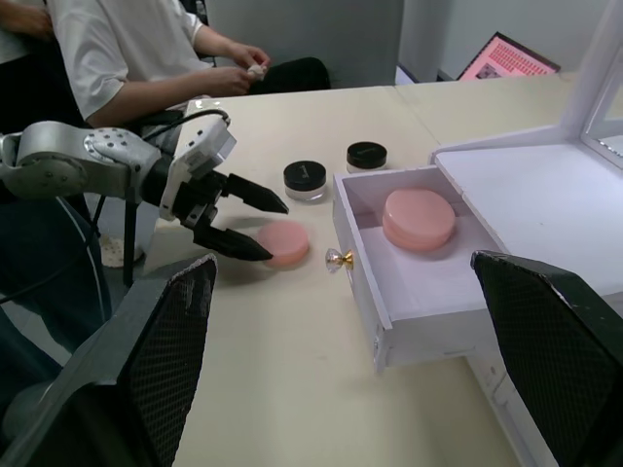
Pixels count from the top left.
Tell me which of the seated person at (128, 49) and pixel (606, 100) is more distant from the lens.
It would be the seated person at (128, 49).
What depth would a depth sensor at the camera report for pixel (109, 51)? Roughly is fine.
33 inches, roughly.
Tell me the distance from the viewpoint to pixel (263, 59). Roughly is fine.
I'd estimate 41 inches.
